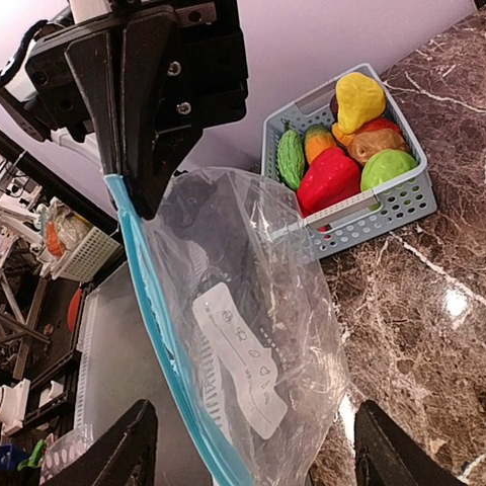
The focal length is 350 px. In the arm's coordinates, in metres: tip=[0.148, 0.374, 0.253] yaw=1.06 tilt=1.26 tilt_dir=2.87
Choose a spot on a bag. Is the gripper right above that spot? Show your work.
Bag: pixel (231, 286)
Spot straight below the gripper: (420, 455)
Error right in the image ~ -0.025 m
Error up in the image ~ 0.067 m
Image right, in the arm's axes = (cos(yaw), sin(yaw)) = (cos(1.06), sin(1.06)) = (0.489, 0.872)
Image up, in the arm's axes = (-sin(yaw), cos(yaw)) = (-0.872, 0.489)
Move = error right * image right + error up * image up = -0.025 * (0.489, 0.872) + 0.067 * (-0.872, 0.489) = (-0.071, 0.011) m
New position = tip + move = (0.148, 0.374) + (-0.071, 0.011) = (0.077, 0.385) m
Length of the move = sqrt((-0.071)**2 + 0.011**2) = 0.072 m
Lined up (within 0.02 m)? 0.072 >= 0.02, so no
